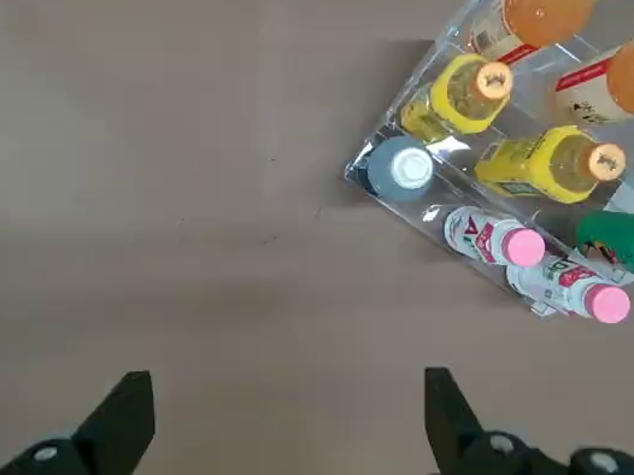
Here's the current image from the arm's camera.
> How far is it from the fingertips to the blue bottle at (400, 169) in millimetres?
About 317 millimetres straight-line.
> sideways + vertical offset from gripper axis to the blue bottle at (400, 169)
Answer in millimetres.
Go 86 millimetres to the right and 59 millimetres up.
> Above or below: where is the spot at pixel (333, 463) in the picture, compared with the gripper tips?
In the picture, the spot at pixel (333, 463) is below the gripper tips.
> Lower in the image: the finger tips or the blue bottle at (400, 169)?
The finger tips are lower in the image.
